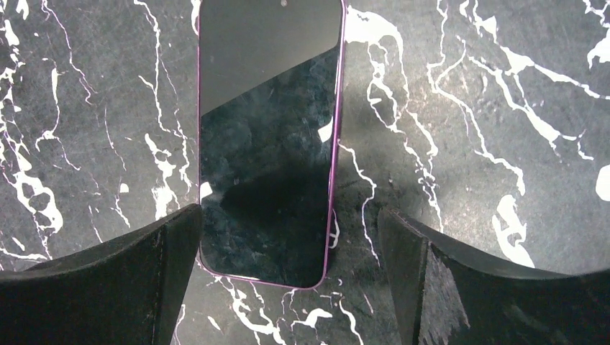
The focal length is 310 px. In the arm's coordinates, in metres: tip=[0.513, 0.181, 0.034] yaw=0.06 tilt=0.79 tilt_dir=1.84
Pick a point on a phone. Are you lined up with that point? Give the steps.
Phone: at (270, 39)
Where the gripper would land, going straight down: (294, 207)
Gap right in the image: about -0.010 m
Gap up in the image: about 0.084 m
Image right, in the arm's axes = (cos(yaw), sin(yaw)) = (cos(0.06), sin(0.06)) = (0.998, 0.060)
Image up, in the arm's axes = (-sin(yaw), cos(yaw)) = (-0.060, 0.998)
Move = gap right * image right + gap up * image up = -0.010 * (0.998, 0.060) + 0.084 * (-0.060, 0.998) = (-0.015, 0.083) m
New position = tip + move = (0.513, 0.181) + (-0.015, 0.083) = (0.498, 0.264) m
Length of the move = sqrt((-0.015)^2 + 0.083^2) = 0.084 m
Lined up (within 0.02 m)? 0.084 >= 0.02, so no
